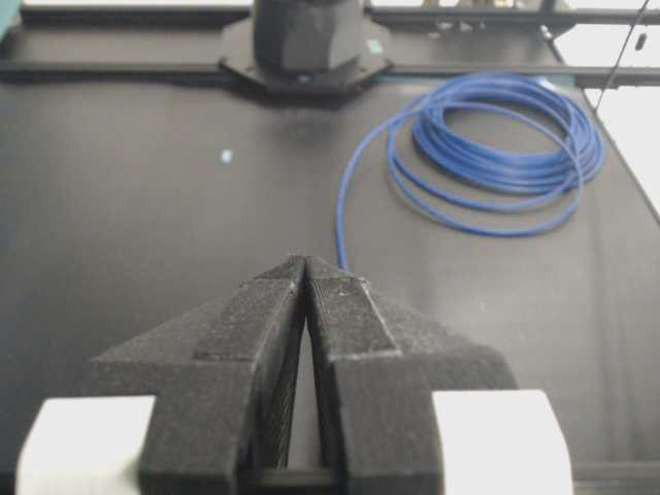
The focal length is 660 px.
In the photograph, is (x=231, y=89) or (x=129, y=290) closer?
(x=129, y=290)

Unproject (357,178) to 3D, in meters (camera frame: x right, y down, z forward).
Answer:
(0.038, -0.062, 0.633)

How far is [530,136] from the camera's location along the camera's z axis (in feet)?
2.24

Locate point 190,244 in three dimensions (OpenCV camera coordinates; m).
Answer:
(-0.107, 0.001, 0.550)

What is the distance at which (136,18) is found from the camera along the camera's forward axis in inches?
33.20

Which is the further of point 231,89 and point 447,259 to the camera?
point 231,89

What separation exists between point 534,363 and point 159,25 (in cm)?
63.6

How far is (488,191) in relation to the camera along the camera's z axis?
2.001 feet

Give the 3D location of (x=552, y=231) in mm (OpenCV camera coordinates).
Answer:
(207, -10, 581)

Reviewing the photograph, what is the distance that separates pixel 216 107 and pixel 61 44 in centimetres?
23.5

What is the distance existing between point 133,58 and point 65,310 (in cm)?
39.1

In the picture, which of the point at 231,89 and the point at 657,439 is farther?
the point at 231,89

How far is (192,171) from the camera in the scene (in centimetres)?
62.7

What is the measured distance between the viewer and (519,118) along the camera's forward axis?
2.245 feet

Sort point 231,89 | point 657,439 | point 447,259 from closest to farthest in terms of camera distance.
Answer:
1. point 657,439
2. point 447,259
3. point 231,89

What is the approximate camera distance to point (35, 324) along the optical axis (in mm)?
486

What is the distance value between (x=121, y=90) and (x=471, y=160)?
0.40 m

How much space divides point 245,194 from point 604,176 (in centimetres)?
35.3

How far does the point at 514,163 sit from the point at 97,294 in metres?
0.39

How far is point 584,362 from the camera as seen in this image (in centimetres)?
47.5

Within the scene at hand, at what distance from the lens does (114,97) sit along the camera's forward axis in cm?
72.9

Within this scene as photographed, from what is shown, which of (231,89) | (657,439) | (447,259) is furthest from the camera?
(231,89)

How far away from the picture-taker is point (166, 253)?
1.781 feet
